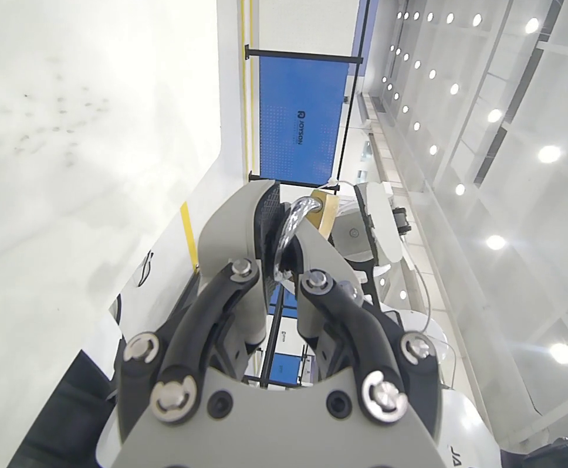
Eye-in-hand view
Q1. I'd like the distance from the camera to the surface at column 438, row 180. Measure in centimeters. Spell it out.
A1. Eight hundred sixty-seven centimetres

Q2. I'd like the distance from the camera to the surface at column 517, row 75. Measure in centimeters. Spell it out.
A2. Six hundred fifty centimetres

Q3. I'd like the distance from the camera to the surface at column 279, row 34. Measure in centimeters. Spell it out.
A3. Two hundred sixty-one centimetres

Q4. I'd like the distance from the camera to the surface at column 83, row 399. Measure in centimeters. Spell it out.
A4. Seventy-four centimetres

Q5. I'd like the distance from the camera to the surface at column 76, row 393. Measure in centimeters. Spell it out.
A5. Seventy-two centimetres

